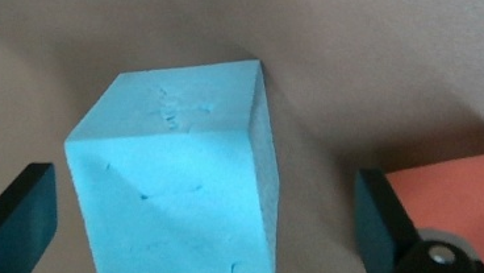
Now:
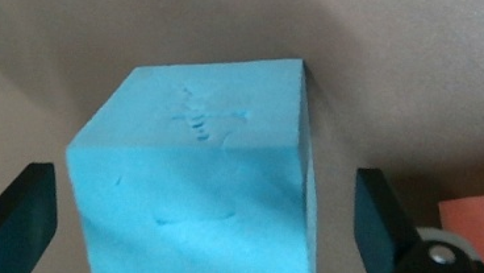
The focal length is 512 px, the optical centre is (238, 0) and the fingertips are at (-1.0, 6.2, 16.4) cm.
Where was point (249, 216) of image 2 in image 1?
[214, 188]
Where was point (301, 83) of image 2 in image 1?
[257, 80]
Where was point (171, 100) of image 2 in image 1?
[149, 99]
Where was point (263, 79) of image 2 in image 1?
[225, 78]
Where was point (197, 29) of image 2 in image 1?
[170, 39]
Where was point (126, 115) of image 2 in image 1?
[113, 112]
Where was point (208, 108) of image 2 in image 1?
[179, 104]
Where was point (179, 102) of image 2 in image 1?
[156, 100]
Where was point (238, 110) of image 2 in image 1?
[203, 104]
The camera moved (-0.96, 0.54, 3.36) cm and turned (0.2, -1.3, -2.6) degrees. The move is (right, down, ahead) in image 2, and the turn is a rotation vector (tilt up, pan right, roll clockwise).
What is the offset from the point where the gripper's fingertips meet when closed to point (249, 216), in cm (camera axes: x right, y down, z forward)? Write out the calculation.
Same point in image 1: (214, 188)
Lens distortion: small
Corrected for the turn = (214, 188) rotated by (-0.2, 1.3, 2.6) degrees = (217, 189)
Disparity in x = 217 - 249 = -32 px
Pixels from centre = 217 - 238 = -21 px
Depth = (focal length * move right - pixels from centre * move ahead) / disparity = (512 * (-0.96) - (-21) * 3.36) / (-32) = (-491.52 - (-70.56)) / (-32) = -420.96 / (-32) = 13.2 cm
Right of the camera = (x - centre x) * depth / focal length = (249 - 238) * 13.2 / 512 = 0.3 cm
Down from the camera = (y - centre y) * depth / focal length = (216 - 0) * 13.2 / 512 = 5.6 cm
Offset = (right, down, depth) - fingertips = (0.3, 5.6, 13.2) - (-1.0, 6.2, 16.4) = (1.3, -0.6, -3.2) cm
Would closing now pinch that exact spot? maybe
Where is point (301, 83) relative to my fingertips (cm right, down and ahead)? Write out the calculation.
Same point in image 1: (257, 80)
Lens distortion: small
Corrected for the turn = (257, 80) rotated by (-0.2, 1.3, 2.6) degrees = (265, 83)
Disparity in x = 265 - 301 = -36 px
Pixels from centre = 265 - 238 = 27 px
Depth = (focal length * move right - pixels from centre * move ahead) / disparity = (512 * (-0.96) - 27 * 3.36) / (-36) = (-491.52 - 90.72) / (-36) = -582.24 / (-36) = 16.2 cm
Right of the camera = (x - centre x) * depth / focal length = (301 - 238) * 16.2 / 512 = 2.0 cm
Down from the camera = (y - centre y) * depth / focal length = (83 - 0) * 16.2 / 512 = 2.6 cm
Offset = (right, down, depth) - fingertips = (2.0, 2.6, 16.2) - (-1.0, 6.2, 16.4) = (3.0, -3.6, -0.2) cm
Would closing now pinch that exact spot? no
